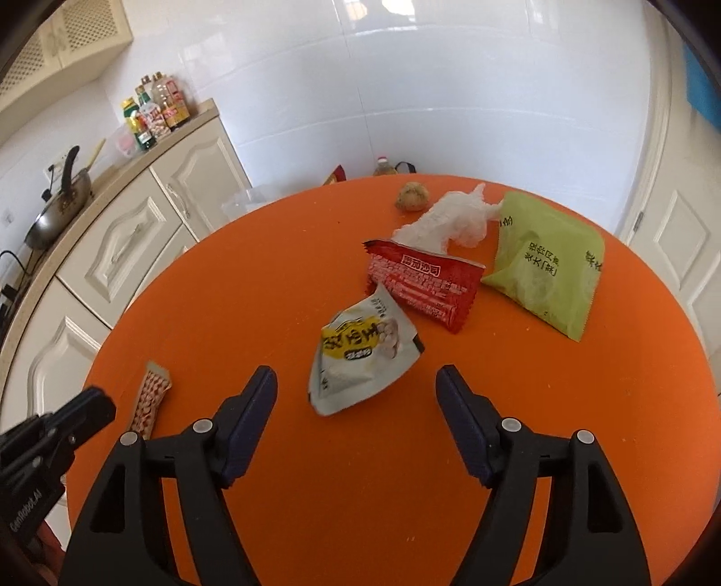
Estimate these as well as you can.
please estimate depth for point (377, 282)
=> Maybe 14.8cm.
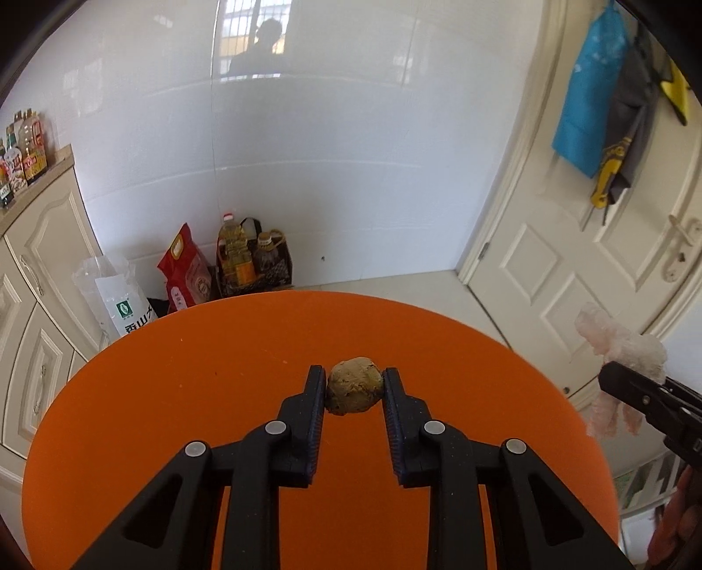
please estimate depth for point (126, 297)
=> Maybe 62.1cm.
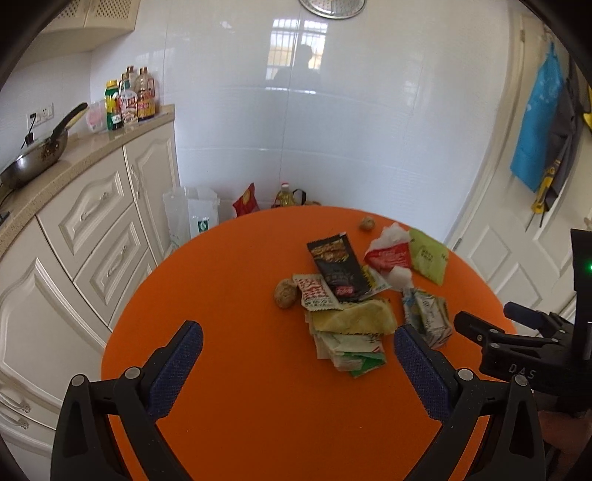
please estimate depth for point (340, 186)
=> Maybe 124.7cm.
